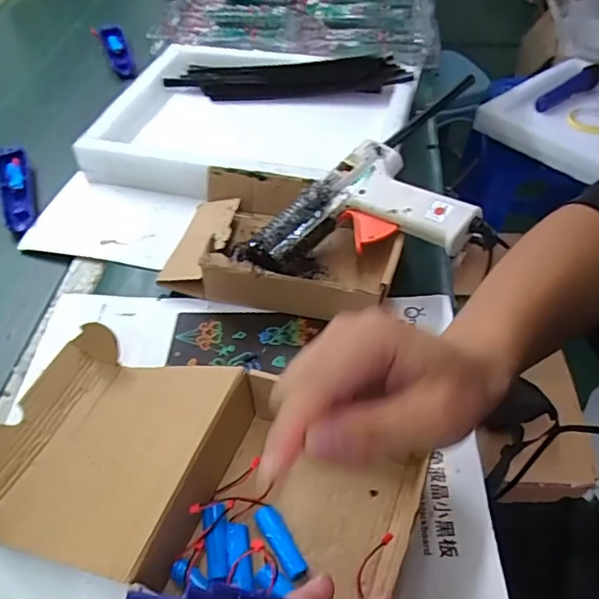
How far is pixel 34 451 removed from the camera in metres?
0.393

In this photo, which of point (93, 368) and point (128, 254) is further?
point (128, 254)

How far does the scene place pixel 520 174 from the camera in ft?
3.578

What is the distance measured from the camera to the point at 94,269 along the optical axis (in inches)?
21.34

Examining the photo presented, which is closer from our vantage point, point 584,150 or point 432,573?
point 432,573

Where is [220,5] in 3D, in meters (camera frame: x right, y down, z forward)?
(-0.127, -0.472, 0.923)

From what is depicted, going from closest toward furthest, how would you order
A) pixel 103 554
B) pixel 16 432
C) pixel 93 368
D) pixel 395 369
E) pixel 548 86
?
1. pixel 395 369
2. pixel 103 554
3. pixel 16 432
4. pixel 93 368
5. pixel 548 86

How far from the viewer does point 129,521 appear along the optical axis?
0.322 meters

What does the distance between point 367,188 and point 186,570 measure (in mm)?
354

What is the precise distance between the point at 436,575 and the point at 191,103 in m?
0.644

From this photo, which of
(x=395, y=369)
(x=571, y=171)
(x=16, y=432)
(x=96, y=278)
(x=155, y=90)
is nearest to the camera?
(x=395, y=369)

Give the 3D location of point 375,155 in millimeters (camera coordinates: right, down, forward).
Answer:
(72, -133, 515)

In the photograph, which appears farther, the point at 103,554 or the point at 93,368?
the point at 93,368

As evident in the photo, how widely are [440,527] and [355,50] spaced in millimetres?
644

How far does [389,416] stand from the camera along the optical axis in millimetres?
210

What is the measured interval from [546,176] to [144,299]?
909 mm

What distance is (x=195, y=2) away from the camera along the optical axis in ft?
2.992

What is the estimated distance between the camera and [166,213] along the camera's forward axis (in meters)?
0.595

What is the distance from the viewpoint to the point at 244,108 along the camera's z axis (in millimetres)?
726

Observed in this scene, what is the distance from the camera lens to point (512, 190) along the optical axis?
1.108m

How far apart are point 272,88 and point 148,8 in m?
0.522

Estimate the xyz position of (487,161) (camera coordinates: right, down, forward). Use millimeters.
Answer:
(368, -265, 1067)

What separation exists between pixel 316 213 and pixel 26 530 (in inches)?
13.65
